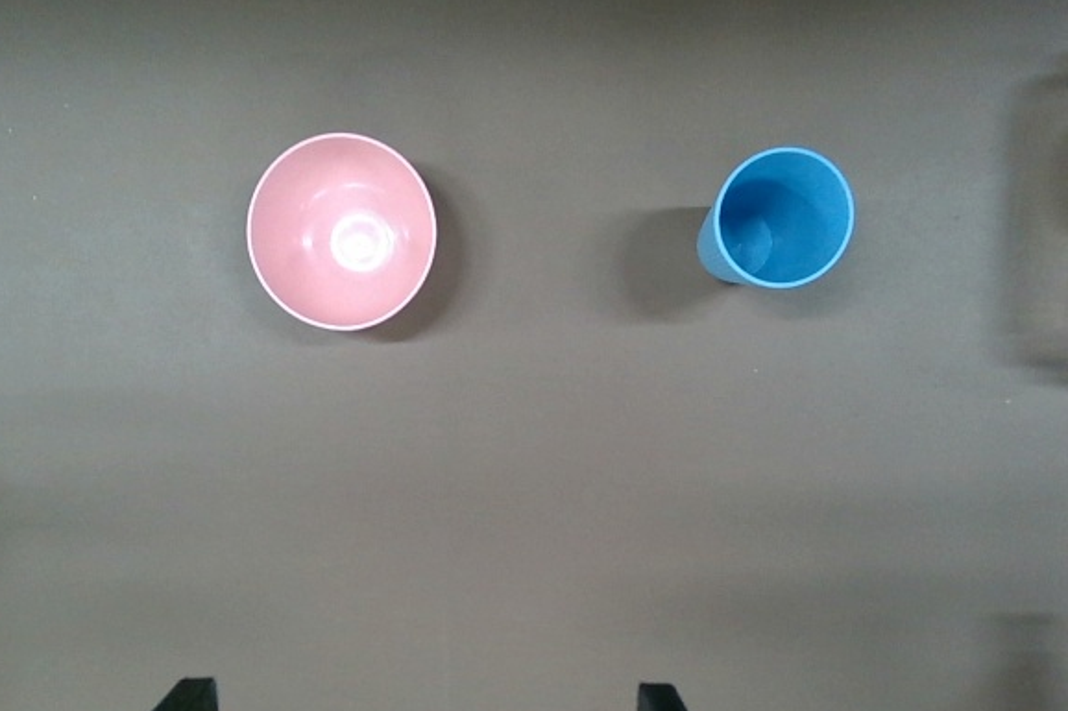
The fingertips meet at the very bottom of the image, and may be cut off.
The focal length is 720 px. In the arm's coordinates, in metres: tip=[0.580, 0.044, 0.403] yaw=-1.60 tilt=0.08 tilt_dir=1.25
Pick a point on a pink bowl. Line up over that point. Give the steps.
Pink bowl: pixel (342, 215)
Going straight down, the gripper lands at: (504, 467)
Offset right in the picture ≈ -0.118 m
Offset up in the picture ≈ 0.195 m
Picture right, in the arm's axes = (cos(yaw), sin(yaw)) = (cos(-1.60), sin(-1.60)) = (-0.029, -1.000)
Picture up, in the arm's axes = (-sin(yaw), cos(yaw)) = (1.000, -0.029)
Move = offset right × picture right + offset up × picture up = -0.118 × (-0.029, -1.000) + 0.195 × (1.000, -0.029) = (0.198, 0.112) m
Goal = tip + move = (0.580, 0.044) + (0.198, 0.112) = (0.778, 0.156) m
Length of the move = √(0.198² + 0.112²) = 0.227 m
Already lined up (within 0.02 m)? 0.227 ≥ 0.02, so no
